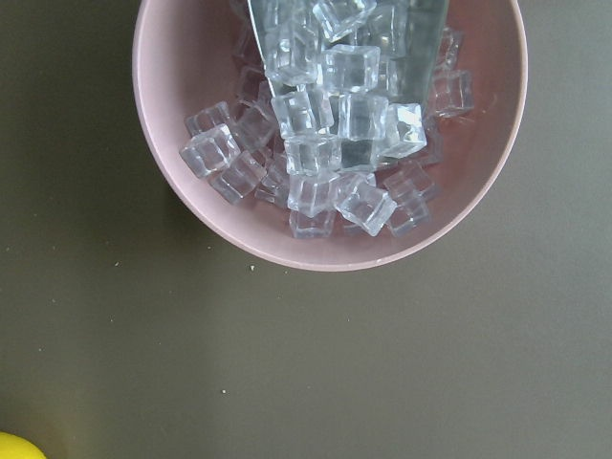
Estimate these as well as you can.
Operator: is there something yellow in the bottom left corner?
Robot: Yes, part of a yellow object shows in the bottom left corner.
Operator: Which is the more distant of the spot at (442, 21) and the spot at (388, 398)?
Robot: the spot at (388, 398)
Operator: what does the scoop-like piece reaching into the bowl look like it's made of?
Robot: It looks like it's made of shiny metal.
Operator: Give me the depth of the spot at (327, 276).
Robot: 33.5 cm
Operator: Which is further into the scene, the pink ice bowl near (229, 218) or the spot at (28, 125)?
Robot: the spot at (28, 125)
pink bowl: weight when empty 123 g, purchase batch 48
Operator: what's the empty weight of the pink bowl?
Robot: The pink bowl weighs 123 g when empty.
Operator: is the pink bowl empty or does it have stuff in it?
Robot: It has stuff in it, a pile of clear cubes.
